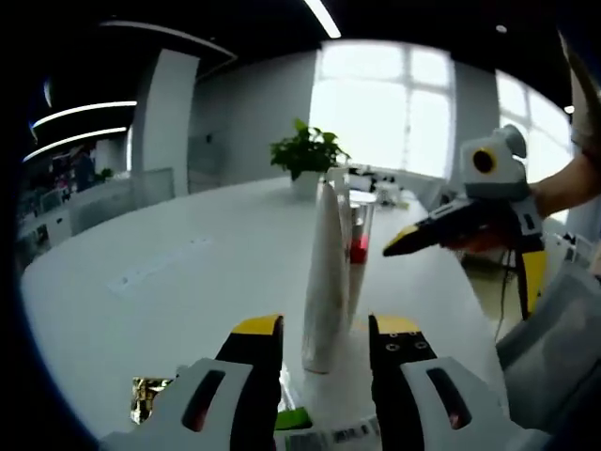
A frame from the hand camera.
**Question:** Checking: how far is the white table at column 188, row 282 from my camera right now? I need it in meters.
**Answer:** Roughly 0.272 meters.

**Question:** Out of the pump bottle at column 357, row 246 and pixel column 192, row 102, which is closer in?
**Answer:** The pump bottle at column 357, row 246.

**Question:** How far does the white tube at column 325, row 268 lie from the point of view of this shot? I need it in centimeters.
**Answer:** Roughly 9.1 centimeters.

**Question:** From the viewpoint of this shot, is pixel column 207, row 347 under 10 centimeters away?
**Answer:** No.

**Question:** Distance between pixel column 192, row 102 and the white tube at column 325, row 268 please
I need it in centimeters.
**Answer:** Roughly 392.7 centimeters.

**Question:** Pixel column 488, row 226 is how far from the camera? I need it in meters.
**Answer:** Roughly 0.167 meters.

